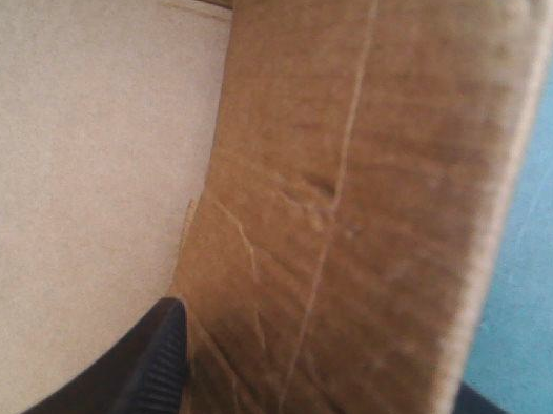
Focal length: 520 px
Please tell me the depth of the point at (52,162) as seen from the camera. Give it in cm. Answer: 17.4
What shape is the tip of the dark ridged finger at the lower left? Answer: Rounded, with ridges
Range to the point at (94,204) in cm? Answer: 17.3
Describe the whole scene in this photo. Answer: Creased brown cardboard fills most of the view, with a lighter tan cardboard surface on the left. A blue surface shows along the right side. Dark, ridged gripper tips poke in at the bottom edge.
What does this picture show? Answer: It is a close-up of worn, creased brown cardboard next to a blue surface, with dark gripper tips at the bottom edge.
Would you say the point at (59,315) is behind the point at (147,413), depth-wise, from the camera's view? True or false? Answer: true
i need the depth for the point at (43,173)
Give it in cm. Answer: 17.4
